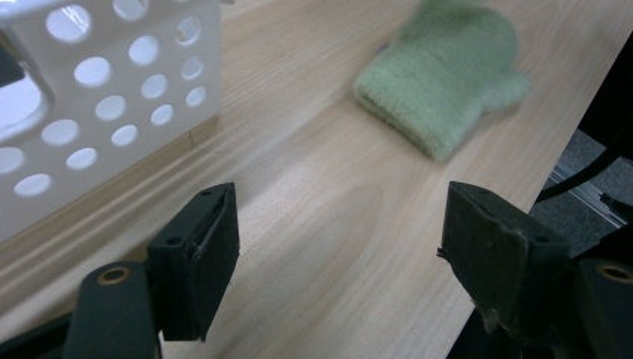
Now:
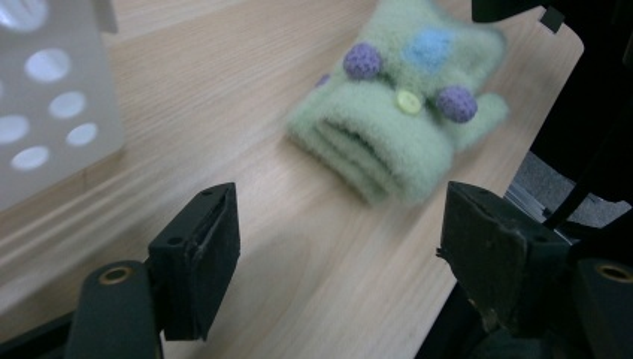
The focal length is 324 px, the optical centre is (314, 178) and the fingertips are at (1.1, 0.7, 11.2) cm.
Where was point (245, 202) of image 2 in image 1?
[320, 159]
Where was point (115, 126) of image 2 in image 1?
[216, 92]
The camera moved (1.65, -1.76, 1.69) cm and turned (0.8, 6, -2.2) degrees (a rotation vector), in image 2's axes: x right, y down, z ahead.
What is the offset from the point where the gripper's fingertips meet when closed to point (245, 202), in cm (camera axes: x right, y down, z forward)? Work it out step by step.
Match in image 1: (320, 159)
Lens distortion: small
Corrected for the turn = (320, 159) rotated by (-0.8, -6, 2.2) degrees = (287, 163)
Disparity in x = 287 - 245 = 42 px
Pixels from centre = 287 - 314 = -27 px
Depth = (focal length × move right - pixels from centre × move ahead) / disparity = (324 × 1.65 - (-27) × 1.69) / 42 = (534.6 - (-45.63)) / 42 = 580.23 / 42 = 13.8 cm
Right of the camera = (x - centre x) × depth / focal length = (245 - 314) × 13.8 / 324 = -2.9 cm
Down from the camera = (y - centre y) × depth / focal length = (202 - 178) × 13.8 / 324 = 1.0 cm
Offset = (right, down, depth) - fingertips = (-2.9, 1.0, 13.8) - (1.1, 0.7, 11.2) = (-4.0, 0.3, 2.6) cm
Between the fingers? no
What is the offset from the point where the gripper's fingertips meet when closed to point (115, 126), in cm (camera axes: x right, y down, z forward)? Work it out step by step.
Match in image 1: (216, 92)
Lens distortion: small
Corrected for the turn = (216, 92) rotated by (-0.8, -6, 2.2) degrees = (182, 89)
Disparity in x = 182 - 115 = 67 px
Pixels from centre = 182 - 314 = -132 px
Depth = (focal length × move right - pixels from centre × move ahead) / disparity = (324 × 1.65 - (-132) × 1.69) / 67 = (534.6 - (-223.08)) / 67 = 757.68 / 67 = 11.3 cm
Right of the camera = (x - centre x) × depth / focal length = (115 - 314) × 11.3 / 324 = -6.9 cm
Down from the camera = (y - centre y) × depth / focal length = (126 - 178) × 11.3 / 324 = -1.8 cm
Offset = (right, down, depth) - fingertips = (-6.9, -1.8, 11.3) - (1.1, 0.7, 11.2) = (-8.0, -2.5, 0.1) cm
Between the fingers? no
